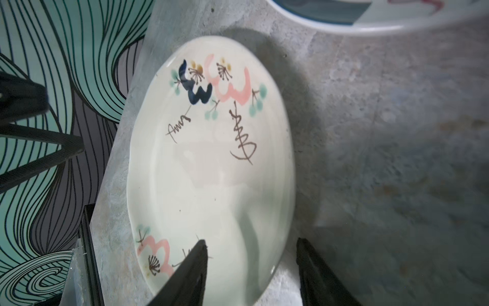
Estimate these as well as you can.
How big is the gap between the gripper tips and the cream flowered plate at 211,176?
61 mm.
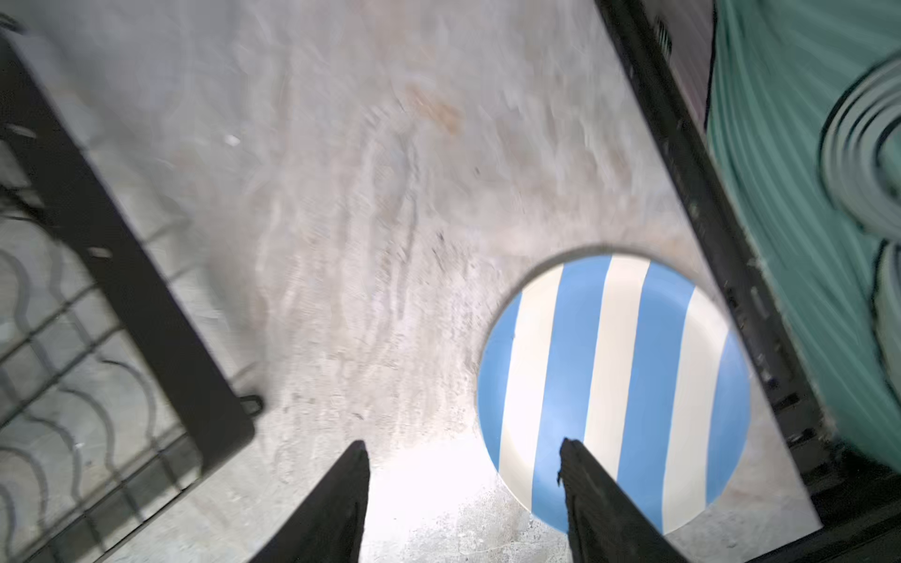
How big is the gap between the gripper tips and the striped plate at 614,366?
200 mm.
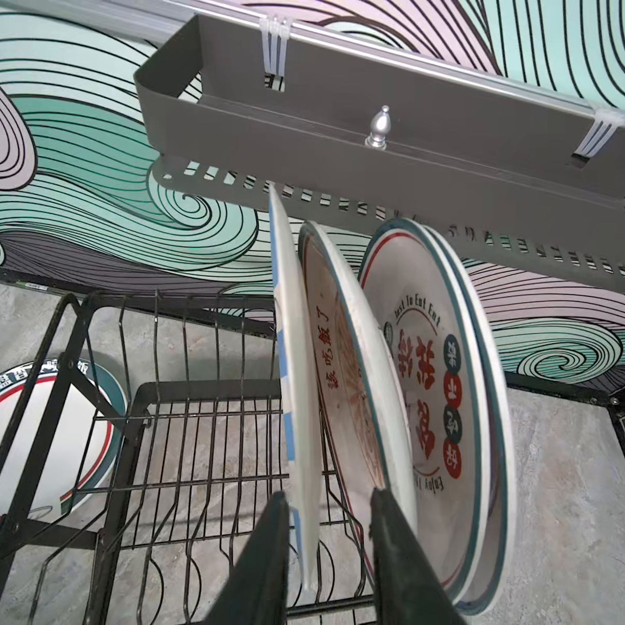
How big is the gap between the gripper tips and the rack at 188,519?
393 mm.
